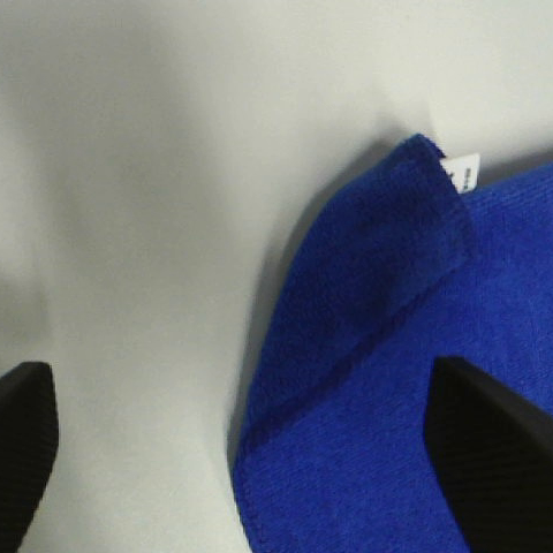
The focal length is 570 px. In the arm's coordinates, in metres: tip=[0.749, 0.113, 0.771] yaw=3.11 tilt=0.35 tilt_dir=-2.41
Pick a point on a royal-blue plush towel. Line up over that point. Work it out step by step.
Royal-blue plush towel: pixel (410, 271)
Going straight down, the gripper lands at: (201, 346)
Error right in the image ≈ 0.050 m
Error up in the image ≈ 0.024 m
Image right, in the arm's axes = (cos(yaw), sin(yaw)) = (cos(3.11), sin(3.11)) = (-1.000, 0.032)
Image up, in the arm's axes = (-sin(yaw), cos(yaw)) = (-0.032, -1.000)
Move = error right × image right + error up × image up = 0.050 × (-1.000, 0.032) + 0.024 × (-0.032, -1.000) = (-0.051, -0.022) m
Goal = tip + move = (0.749, 0.113) + (-0.051, -0.022) = (0.698, 0.091) m
Distance to move = √((-0.051)² + (-0.022)²) = 0.056 m
Lined up before the move (within 0.02 m)? 0.056 ≥ 0.02, so no
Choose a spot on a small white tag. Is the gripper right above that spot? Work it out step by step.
Small white tag: pixel (462, 169)
Going straight down, the gripper lands at: (201, 346)
Error right in the image ≈ 0.069 m
Error up in the image ≈ 0.050 m
Image right, in the arm's axes = (cos(yaw), sin(yaw)) = (cos(3.11), sin(3.11)) = (-1.000, 0.032)
Image up, in the arm's axes = (-sin(yaw), cos(yaw)) = (-0.032, -1.000)
Move = error right × image right + error up × image up = 0.069 × (-1.000, 0.032) + 0.050 × (-0.032, -1.000) = (-0.071, -0.048) m
Goal = tip + move = (0.749, 0.113) + (-0.071, -0.048) = (0.678, 0.065) m
Distance to move = √((-0.071)² + (-0.048)²) = 0.086 m
Lined up (within 0.02 m)? 0.086 ≥ 0.02, so no
